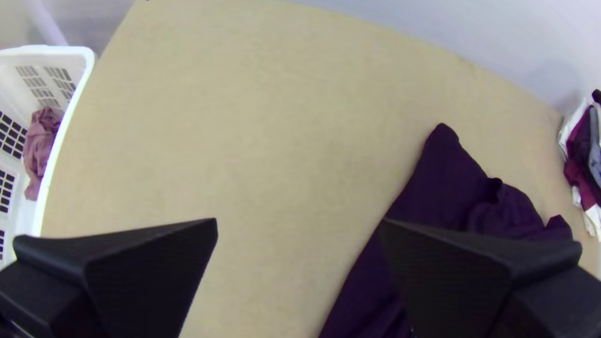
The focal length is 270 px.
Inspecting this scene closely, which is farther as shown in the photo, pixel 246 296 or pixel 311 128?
pixel 311 128

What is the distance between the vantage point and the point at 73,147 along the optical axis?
25.9 centimetres

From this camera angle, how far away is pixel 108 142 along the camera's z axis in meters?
0.271

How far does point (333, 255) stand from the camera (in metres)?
0.283

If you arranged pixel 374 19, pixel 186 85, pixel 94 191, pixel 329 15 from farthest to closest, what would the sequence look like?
pixel 374 19 → pixel 329 15 → pixel 186 85 → pixel 94 191

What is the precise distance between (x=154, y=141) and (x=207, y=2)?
0.239 m

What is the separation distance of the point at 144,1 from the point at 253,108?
29.2 centimetres

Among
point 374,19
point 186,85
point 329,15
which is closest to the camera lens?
point 186,85

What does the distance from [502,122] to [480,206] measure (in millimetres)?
213

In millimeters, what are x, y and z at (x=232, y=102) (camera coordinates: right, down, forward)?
(-81, -79, 311)

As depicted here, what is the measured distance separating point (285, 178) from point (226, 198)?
6.7 centimetres

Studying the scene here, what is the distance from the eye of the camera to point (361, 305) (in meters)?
0.254

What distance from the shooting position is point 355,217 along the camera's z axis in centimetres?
29.8

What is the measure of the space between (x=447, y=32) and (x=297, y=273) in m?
0.521

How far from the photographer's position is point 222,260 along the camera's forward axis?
26.2 centimetres

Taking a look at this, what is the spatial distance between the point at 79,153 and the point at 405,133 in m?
0.423

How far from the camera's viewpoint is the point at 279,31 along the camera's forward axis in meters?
0.354

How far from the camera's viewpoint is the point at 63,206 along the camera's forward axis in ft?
0.782

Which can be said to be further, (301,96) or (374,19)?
(374,19)

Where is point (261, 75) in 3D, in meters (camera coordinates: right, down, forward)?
(-0.049, -0.118, 0.328)

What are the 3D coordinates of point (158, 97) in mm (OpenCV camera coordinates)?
(-175, -87, 298)

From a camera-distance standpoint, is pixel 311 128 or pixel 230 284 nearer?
pixel 230 284

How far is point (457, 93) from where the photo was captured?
38.4 centimetres
